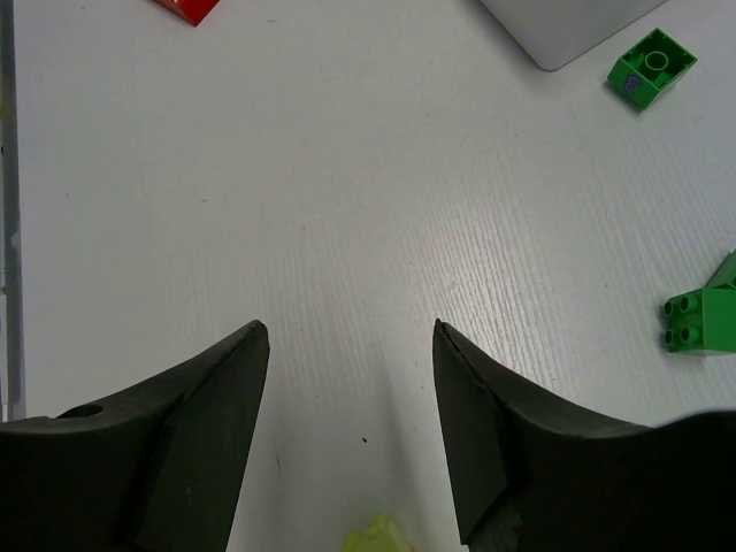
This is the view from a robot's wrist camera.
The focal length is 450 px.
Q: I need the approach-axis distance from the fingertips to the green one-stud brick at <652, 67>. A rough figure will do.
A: Around 20 cm
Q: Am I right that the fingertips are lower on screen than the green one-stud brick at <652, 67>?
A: Yes
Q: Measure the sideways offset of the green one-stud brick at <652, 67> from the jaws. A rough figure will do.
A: 18 cm right
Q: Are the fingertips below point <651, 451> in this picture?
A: No
